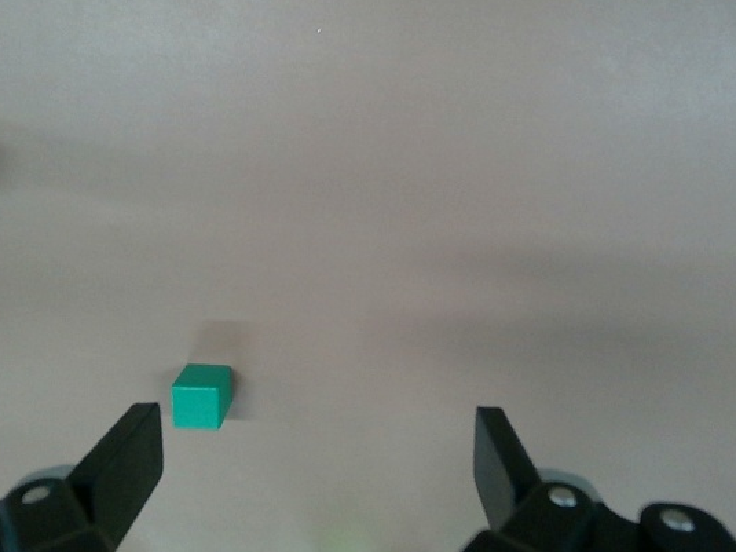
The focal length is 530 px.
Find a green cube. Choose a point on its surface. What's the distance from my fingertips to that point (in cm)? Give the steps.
Where the fingertips would meet: pixel (324, 419), depth ~ 16.4 cm
Green cube: pixel (201, 391), depth ~ 54.3 cm
Forward = object depth - fingertip depth = 54.3 - 16.4 = 37.9 cm
Right of the fingertips ~ -15.1 cm
Down from the fingertips ~ 11.1 cm
Straight-line distance = sqrt(forward**2 + right**2 + down**2) = sqrt(37.9**2 + (-15.1)**2 + 11.1**2) = 42.3 cm
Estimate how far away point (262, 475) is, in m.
0.621
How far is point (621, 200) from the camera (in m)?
0.546
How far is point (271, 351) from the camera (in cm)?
58.6
